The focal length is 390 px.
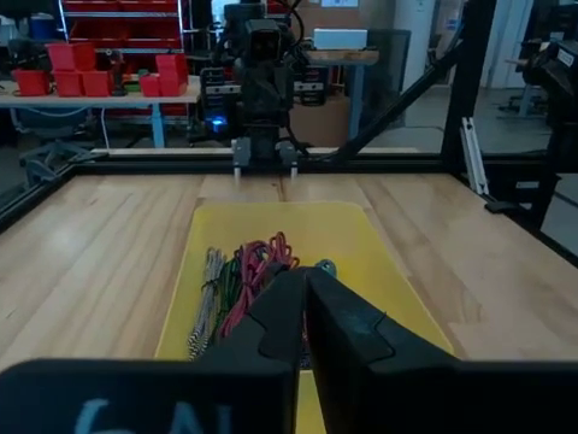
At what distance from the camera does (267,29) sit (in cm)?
53.0

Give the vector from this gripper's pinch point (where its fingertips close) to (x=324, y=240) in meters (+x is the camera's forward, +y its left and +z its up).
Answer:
(0.358, -0.036, -0.008)

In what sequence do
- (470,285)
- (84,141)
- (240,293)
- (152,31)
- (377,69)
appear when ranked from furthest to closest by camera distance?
(152,31)
(84,141)
(377,69)
(470,285)
(240,293)

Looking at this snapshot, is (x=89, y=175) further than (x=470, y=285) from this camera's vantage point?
Yes

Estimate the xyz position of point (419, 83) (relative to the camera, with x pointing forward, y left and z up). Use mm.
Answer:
(713, -235, 240)

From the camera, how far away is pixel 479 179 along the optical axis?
0.696 meters

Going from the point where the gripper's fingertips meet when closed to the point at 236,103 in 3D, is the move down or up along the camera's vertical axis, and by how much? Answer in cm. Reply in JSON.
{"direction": "up", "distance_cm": 18.3}

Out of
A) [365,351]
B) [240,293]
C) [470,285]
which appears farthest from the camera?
[470,285]

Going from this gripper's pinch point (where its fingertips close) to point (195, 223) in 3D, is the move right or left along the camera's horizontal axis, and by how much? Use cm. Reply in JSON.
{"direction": "left", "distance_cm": 10.9}

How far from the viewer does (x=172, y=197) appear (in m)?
0.638

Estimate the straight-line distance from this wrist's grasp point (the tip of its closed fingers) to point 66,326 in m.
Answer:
0.336

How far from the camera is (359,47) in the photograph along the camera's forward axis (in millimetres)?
2286

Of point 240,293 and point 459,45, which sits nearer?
point 240,293

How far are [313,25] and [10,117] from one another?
3.141 m

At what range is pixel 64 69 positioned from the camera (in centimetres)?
203.3

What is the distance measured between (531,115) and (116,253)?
4.946 meters

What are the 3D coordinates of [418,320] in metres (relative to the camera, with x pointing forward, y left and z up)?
(0.294, -0.096, -0.077)

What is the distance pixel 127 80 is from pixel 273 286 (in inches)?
98.79

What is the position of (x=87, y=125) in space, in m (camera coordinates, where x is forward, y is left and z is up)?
(3.530, 1.872, 0.843)

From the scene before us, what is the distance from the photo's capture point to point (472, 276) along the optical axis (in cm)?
44.8

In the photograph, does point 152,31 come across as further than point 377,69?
Yes

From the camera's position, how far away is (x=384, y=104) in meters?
2.972

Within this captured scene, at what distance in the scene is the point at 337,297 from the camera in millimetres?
84

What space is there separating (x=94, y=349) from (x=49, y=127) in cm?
372.5

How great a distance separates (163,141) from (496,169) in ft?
6.854

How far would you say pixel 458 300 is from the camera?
0.408 meters

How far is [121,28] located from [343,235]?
4305 millimetres
